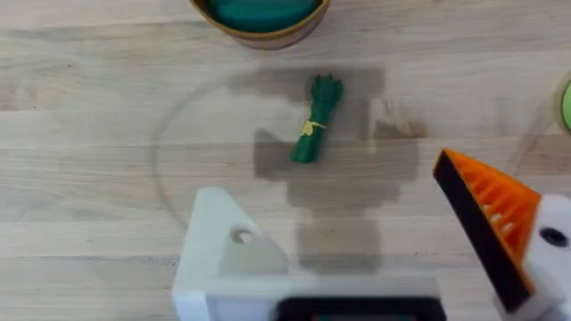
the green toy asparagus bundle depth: 37.5 cm.
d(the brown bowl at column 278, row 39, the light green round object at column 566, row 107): 33.1 cm.
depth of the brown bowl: 33.3 cm.
